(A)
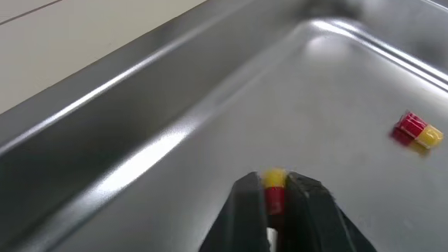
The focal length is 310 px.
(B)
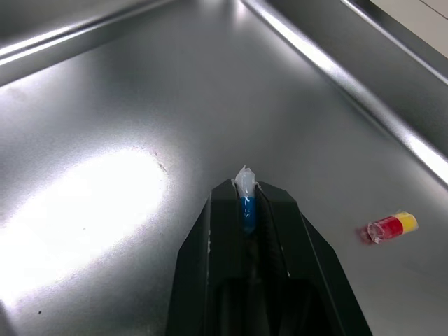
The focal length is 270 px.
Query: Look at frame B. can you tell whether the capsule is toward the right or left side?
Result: Right
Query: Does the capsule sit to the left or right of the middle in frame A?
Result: Right
